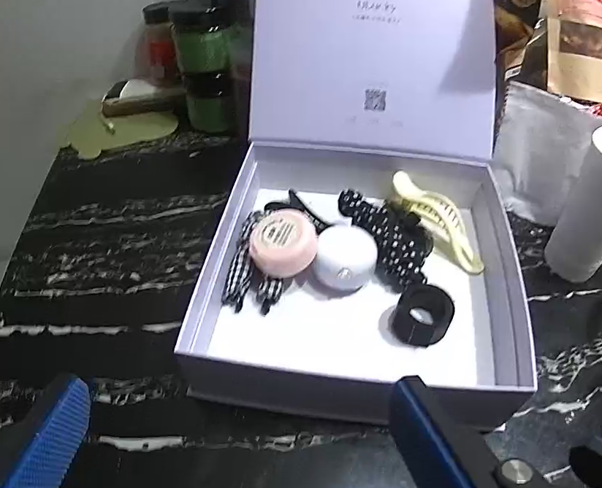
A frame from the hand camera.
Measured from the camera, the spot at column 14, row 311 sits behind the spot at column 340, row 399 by 76 mm.
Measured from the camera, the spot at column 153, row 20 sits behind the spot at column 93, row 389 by 194 mm.
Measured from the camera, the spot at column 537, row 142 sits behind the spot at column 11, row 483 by 322 mm.
